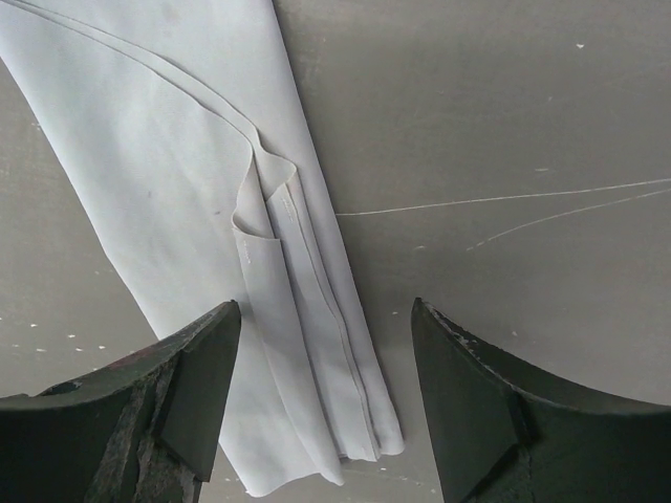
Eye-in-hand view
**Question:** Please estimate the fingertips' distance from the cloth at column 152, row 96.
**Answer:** around 9.0 cm

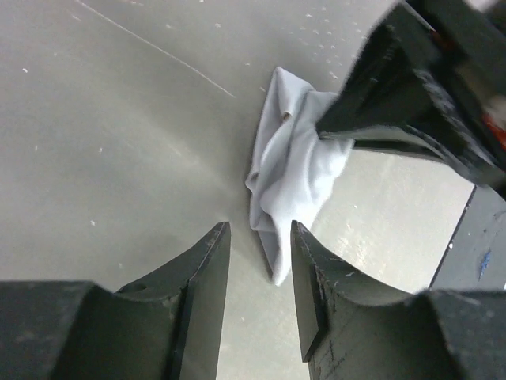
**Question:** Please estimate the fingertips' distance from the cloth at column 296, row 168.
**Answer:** around 7.1 cm

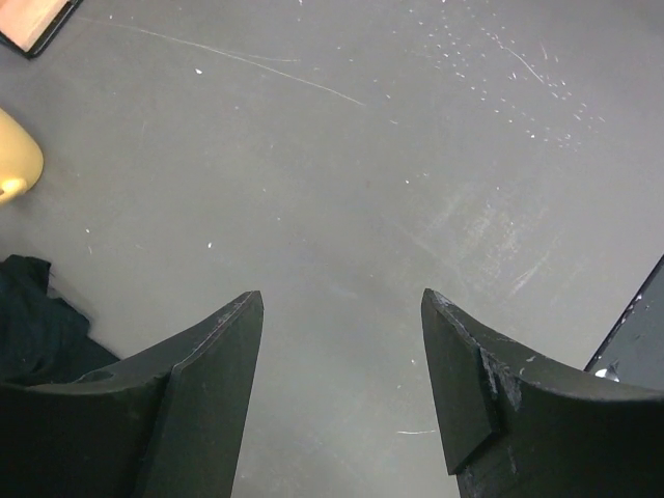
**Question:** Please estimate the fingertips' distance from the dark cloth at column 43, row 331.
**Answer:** around 26.5 cm

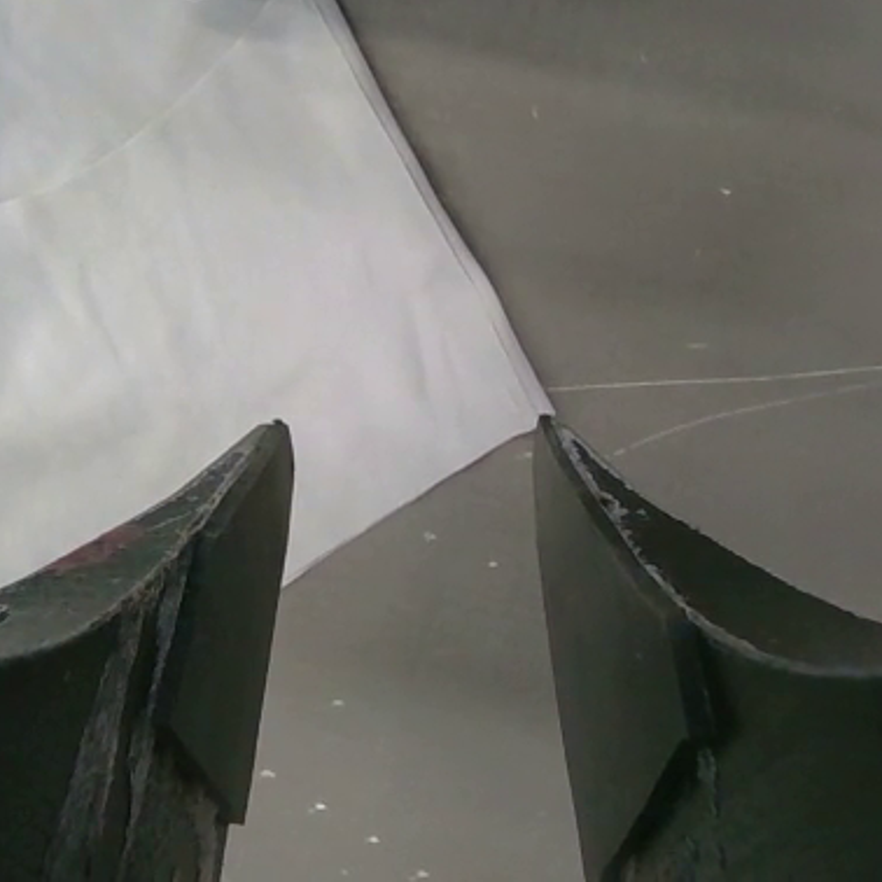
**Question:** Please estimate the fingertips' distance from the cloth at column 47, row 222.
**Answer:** around 12.6 cm

